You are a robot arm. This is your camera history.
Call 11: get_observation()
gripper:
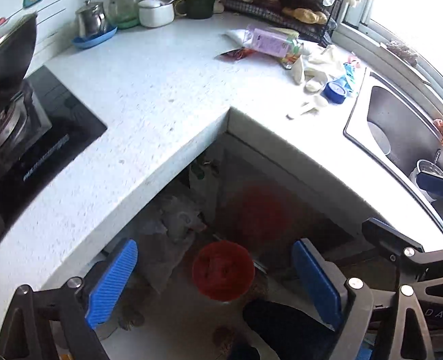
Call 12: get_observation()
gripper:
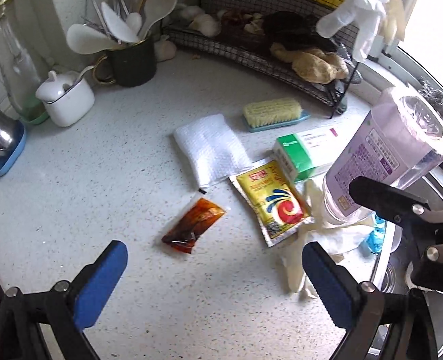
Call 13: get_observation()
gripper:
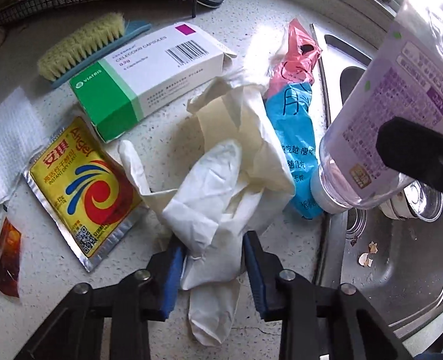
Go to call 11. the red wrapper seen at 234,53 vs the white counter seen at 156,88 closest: The white counter
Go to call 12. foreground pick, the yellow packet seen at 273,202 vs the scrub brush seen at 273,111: The yellow packet
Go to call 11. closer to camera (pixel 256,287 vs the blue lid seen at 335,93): The blue lid seen at 335,93
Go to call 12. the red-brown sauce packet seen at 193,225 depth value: 22 centimeters
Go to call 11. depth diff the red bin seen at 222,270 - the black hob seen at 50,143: 58 centimeters
